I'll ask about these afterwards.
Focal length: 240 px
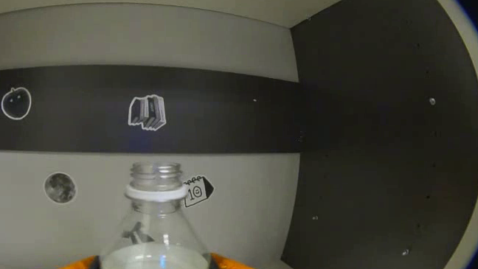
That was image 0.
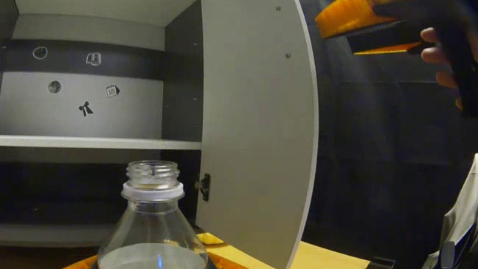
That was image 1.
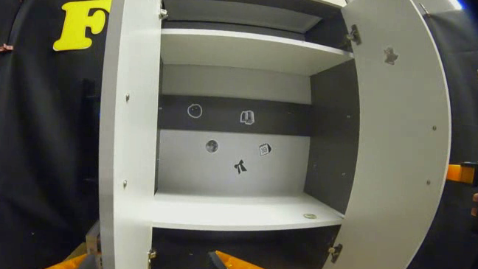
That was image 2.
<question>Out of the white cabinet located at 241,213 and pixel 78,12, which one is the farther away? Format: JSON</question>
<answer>{"answer": "pixel 78,12"}</answer>
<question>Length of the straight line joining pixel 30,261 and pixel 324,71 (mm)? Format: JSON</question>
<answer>{"answer_mm": 1535}</answer>
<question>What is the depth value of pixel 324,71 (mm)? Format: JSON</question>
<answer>{"answer_mm": 729}</answer>
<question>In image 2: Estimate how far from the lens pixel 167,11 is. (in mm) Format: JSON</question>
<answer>{"answer_mm": 618}</answer>
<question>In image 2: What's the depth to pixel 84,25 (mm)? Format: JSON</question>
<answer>{"answer_mm": 769}</answer>
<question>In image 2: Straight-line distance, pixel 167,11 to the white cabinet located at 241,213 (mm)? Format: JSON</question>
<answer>{"answer_mm": 683}</answer>
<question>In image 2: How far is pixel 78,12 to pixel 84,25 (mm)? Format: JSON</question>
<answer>{"answer_mm": 103}</answer>
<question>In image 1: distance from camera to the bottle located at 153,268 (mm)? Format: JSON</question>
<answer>{"answer_mm": 93}</answer>
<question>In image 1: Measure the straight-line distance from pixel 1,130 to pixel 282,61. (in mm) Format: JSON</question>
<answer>{"answer_mm": 698}</answer>
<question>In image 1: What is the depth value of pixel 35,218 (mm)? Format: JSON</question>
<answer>{"answer_mm": 323}</answer>
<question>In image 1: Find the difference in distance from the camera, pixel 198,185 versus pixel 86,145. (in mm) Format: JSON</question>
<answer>{"answer_mm": 149}</answer>
